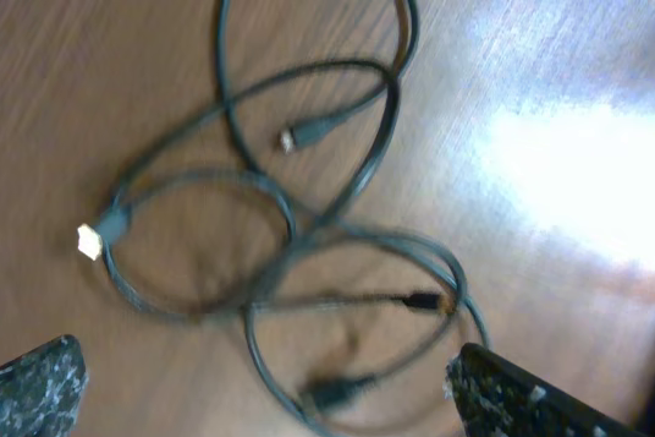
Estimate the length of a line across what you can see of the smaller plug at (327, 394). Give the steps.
True size ≈ 5.2 cm
Edges: (301, 403), (374, 379)
Apparent size = √((374 − 301)² + (403 − 379)²) = 77 px
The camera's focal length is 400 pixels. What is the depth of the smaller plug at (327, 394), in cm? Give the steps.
Depth = focal length × true size / apparent size = 400 × 5.2 / 77 = 27.0 cm
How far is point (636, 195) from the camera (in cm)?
30.2
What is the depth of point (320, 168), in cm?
25.9
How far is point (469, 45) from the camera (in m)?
0.27
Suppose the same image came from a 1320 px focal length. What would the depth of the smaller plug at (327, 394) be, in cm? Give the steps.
Depth = focal length × true size / apparent size = 1320 × 5.2 / 77 = 89.1 cm
